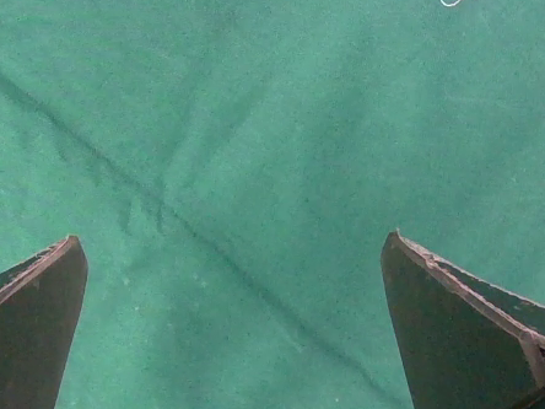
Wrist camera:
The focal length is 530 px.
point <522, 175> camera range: 24.9 centimetres
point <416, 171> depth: 24.0 centimetres
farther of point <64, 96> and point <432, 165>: Point <432, 165>
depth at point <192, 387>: 22.6 centimetres
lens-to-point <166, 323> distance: 22.2 centimetres
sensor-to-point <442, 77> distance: 23.9 centimetres
